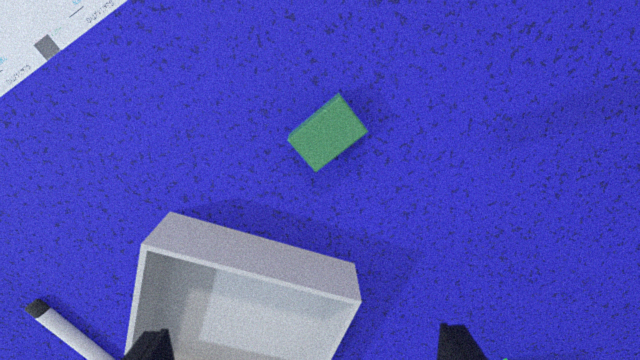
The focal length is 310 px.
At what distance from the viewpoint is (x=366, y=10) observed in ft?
0.52

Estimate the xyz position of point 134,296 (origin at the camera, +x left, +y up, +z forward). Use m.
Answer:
(0.112, -0.070, 0.184)

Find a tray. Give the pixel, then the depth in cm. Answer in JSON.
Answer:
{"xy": [237, 302], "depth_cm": 23.1}

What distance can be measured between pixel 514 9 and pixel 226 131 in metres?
0.17

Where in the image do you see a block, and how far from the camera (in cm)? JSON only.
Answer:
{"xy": [327, 133], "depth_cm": 16.8}

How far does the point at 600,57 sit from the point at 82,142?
0.990 ft

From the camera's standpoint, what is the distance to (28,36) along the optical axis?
70.2 centimetres

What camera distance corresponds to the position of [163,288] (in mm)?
225

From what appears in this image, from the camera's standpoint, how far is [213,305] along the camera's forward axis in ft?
0.76

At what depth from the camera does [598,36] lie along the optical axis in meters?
0.17

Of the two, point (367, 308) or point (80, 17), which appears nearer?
point (367, 308)

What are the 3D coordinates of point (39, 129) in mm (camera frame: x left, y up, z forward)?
(165, 30, 180)

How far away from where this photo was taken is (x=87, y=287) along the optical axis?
0.23 meters

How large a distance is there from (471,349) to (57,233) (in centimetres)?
25.3

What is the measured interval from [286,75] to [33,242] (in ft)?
0.69

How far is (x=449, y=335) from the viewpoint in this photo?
0.277 feet

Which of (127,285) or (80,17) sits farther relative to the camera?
(80,17)

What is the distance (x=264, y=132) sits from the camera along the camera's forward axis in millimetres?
183

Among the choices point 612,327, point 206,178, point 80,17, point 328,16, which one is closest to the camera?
point 328,16

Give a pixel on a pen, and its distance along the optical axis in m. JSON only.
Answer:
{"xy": [66, 331], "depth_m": 0.233}
